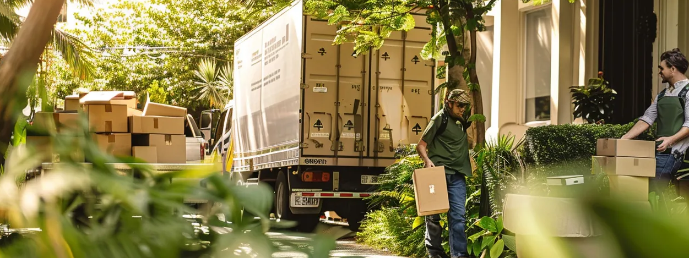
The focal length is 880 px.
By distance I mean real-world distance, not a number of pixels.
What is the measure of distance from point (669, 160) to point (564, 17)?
7.38m

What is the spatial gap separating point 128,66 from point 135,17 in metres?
2.01

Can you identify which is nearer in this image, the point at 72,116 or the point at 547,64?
the point at 72,116

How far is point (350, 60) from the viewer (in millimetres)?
12114

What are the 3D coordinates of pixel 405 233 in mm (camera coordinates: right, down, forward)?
(633, 1082, 9045)

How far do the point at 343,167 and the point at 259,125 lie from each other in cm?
278

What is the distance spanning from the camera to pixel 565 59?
1363 cm

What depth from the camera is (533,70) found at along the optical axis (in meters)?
15.3

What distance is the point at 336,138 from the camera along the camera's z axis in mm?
11933

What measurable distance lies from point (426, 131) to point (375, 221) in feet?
8.12

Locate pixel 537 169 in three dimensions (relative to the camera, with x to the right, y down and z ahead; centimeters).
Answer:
(186, 39, 837)

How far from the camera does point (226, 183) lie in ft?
1.74

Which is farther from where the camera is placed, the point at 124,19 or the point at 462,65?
the point at 124,19

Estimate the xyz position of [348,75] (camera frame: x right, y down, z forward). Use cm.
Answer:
(6, -75, 1215)

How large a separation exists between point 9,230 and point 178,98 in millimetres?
36224

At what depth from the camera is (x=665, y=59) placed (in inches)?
267

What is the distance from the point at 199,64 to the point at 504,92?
70.3ft

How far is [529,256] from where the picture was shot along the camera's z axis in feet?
0.96

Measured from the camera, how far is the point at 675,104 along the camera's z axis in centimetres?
660

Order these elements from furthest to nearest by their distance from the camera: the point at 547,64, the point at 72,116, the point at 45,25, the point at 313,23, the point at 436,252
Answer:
the point at 547,64, the point at 313,23, the point at 436,252, the point at 45,25, the point at 72,116

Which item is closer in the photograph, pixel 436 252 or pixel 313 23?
pixel 436 252

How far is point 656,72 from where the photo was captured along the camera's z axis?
40.0 feet

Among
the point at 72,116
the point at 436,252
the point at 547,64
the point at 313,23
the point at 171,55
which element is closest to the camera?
the point at 72,116
